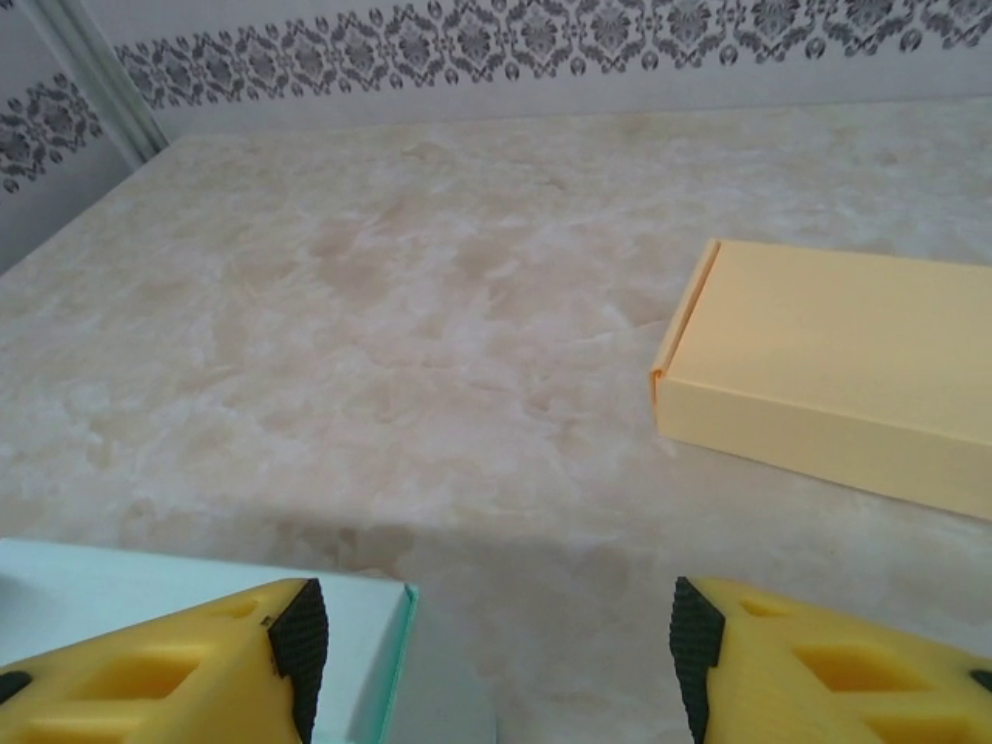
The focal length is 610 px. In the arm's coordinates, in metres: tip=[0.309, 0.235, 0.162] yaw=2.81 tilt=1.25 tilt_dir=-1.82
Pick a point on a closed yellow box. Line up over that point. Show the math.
Closed yellow box: pixel (837, 374)
Where the gripper would land: below the picture
Offset right in the picture ≈ 0.114 m
Offset up in the picture ≈ 0.132 m
Picture right, in the arm's axes = (cos(yaw), sin(yaw)) = (cos(2.81), sin(2.81)) = (-0.946, 0.326)
Picture up, in the arm's axes = (-sin(yaw), cos(yaw)) = (-0.326, -0.946)
Move = offset right * picture right + offset up * picture up = 0.114 * (-0.946, 0.326) + 0.132 * (-0.326, -0.946) = (-0.151, -0.088) m
Target = tip + move = (0.309, 0.235) + (-0.151, -0.088) = (0.158, 0.147) m
Distance to move = sqrt((-0.151)^2 + (-0.088)^2) = 0.175 m
Lined up before moving (within 0.02 m)? 0.175 >= 0.02, so no
